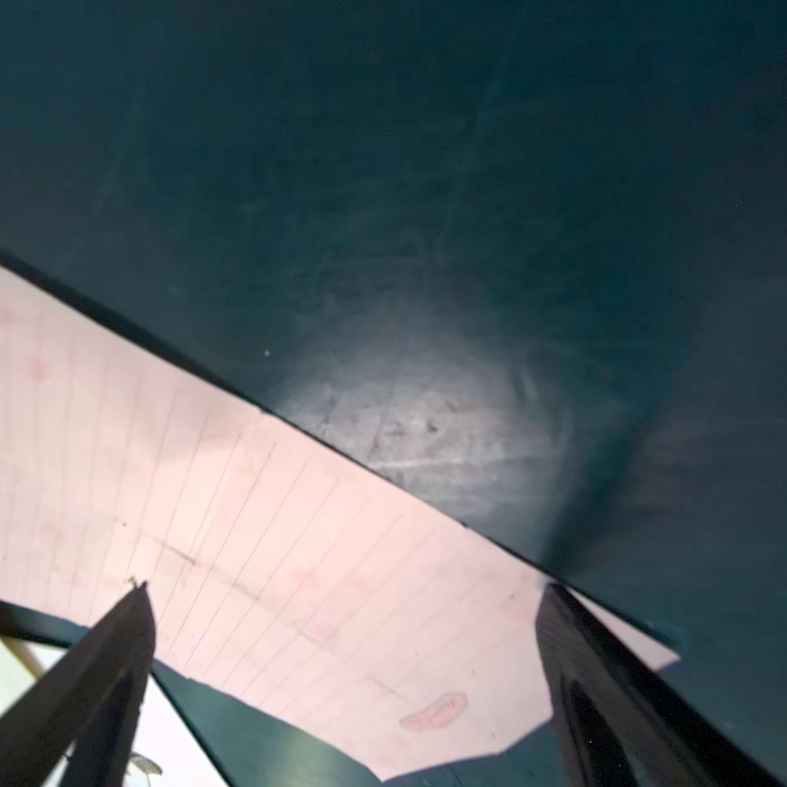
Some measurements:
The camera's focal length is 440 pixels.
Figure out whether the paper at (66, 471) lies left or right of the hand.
The paper at (66, 471)? left.
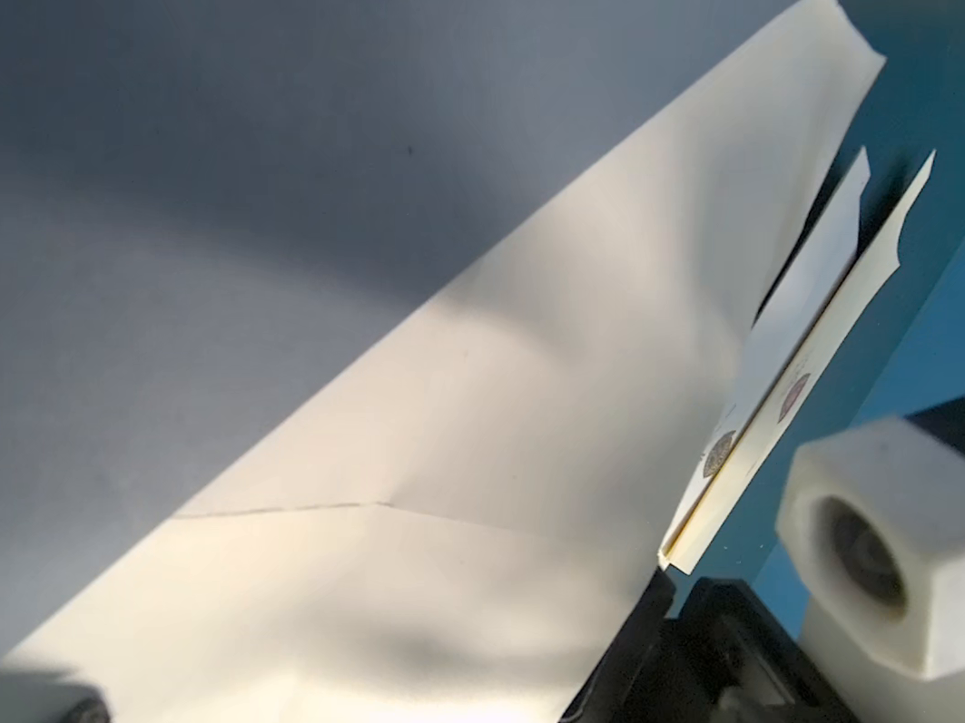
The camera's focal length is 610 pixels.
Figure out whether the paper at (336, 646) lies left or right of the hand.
The paper at (336, 646)? left.
